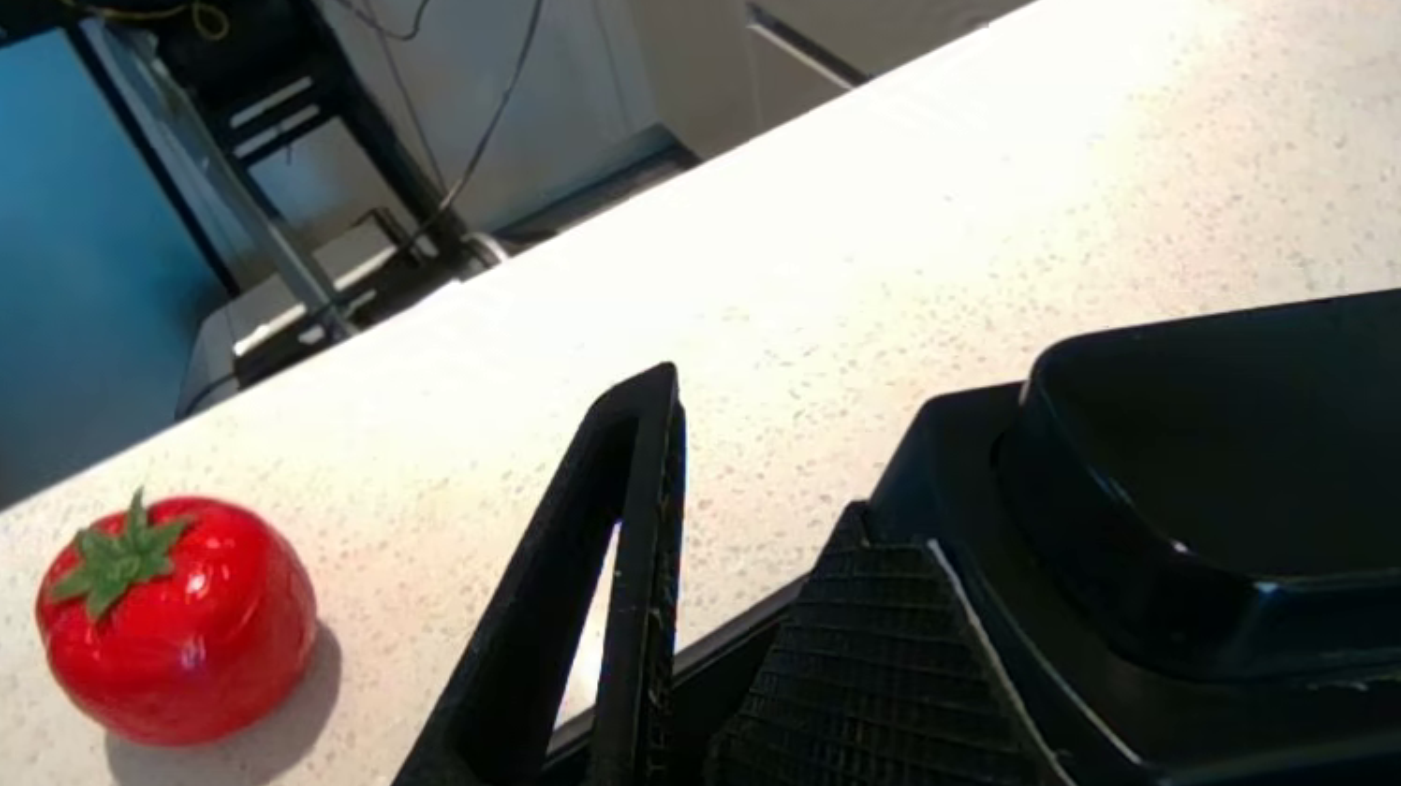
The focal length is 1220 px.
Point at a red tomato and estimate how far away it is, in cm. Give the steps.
Position in the image: (178, 599)
Edges: (105, 517), (251, 721)
Apparent size = sqrt((251 - 105)^2 + (721 - 517)^2) = 251 px
True size: about 7.9 cm
Distance from the camera = focal length * true size / apparent size = 1220 * 7.9 / 251 = 38.4 cm
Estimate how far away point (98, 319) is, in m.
1.64
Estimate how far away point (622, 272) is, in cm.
52.4
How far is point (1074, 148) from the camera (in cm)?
53.1
